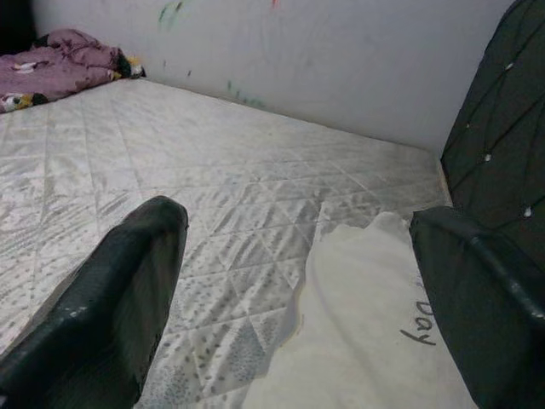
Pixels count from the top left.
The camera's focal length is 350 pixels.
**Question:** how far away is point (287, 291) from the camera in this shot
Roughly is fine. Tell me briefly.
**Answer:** 23 inches, roughly.

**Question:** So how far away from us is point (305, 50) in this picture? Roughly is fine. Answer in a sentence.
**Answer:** It's roughly 49 inches from the lens.

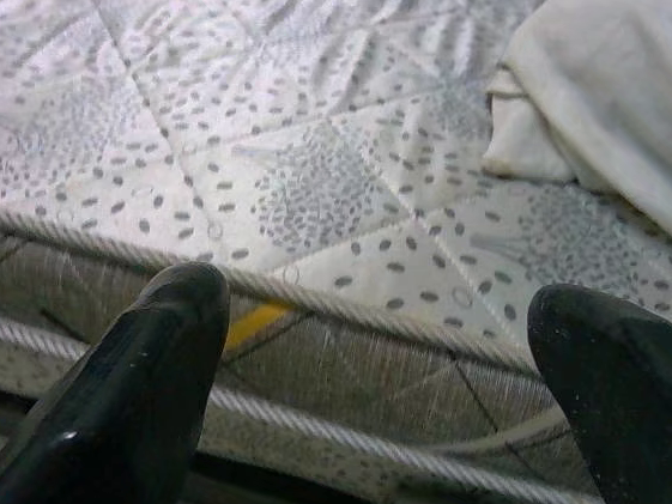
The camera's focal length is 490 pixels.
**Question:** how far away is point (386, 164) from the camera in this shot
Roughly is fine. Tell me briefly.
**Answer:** 12 inches, roughly.

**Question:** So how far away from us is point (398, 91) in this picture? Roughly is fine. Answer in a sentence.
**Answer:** It's roughly 14 inches from the lens.

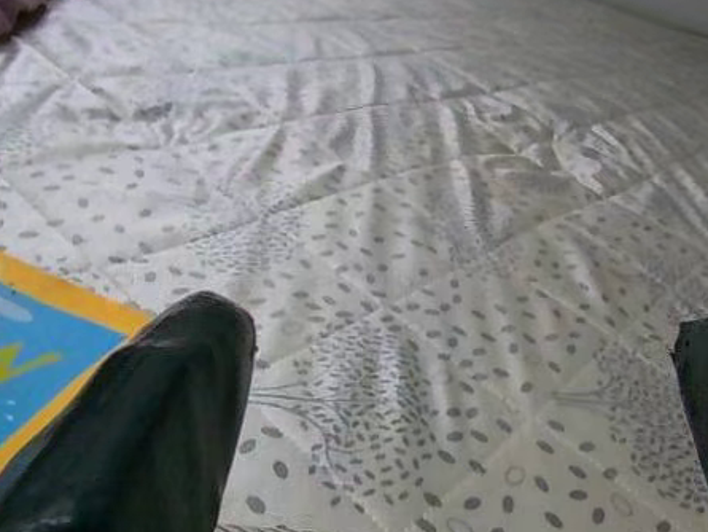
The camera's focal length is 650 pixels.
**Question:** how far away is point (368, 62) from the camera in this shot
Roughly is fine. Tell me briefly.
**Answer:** 26 inches, roughly.

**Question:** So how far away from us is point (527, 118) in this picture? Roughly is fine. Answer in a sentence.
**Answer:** It's roughly 26 inches from the lens.

